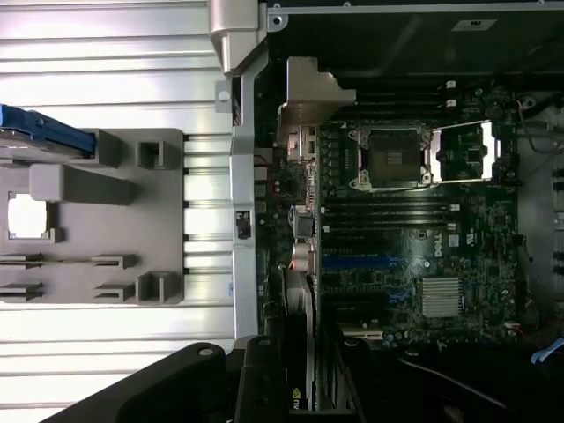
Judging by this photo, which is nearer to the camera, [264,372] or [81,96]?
[264,372]

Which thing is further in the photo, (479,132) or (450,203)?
(450,203)

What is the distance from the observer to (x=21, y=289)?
0.385 metres

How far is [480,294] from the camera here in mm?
395

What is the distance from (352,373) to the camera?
9.0 cm

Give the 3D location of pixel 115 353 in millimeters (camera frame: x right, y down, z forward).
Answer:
(-201, 168, 418)

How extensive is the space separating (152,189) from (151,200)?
0.013 meters

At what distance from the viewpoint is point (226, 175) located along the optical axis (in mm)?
412

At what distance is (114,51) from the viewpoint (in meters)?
0.413

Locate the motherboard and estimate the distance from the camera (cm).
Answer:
(397, 239), 39.4 cm

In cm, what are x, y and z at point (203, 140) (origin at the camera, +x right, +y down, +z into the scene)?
(-9.3, -9.0, 41.3)

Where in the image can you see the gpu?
(304, 308)

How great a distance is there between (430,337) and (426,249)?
0.331 ft

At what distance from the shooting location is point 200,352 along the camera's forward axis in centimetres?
10.0

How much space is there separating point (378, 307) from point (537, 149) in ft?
0.797

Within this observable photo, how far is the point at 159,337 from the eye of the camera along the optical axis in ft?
1.367

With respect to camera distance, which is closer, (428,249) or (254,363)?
(254,363)

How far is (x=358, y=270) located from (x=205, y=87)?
27.9cm

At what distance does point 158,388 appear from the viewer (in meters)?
0.083
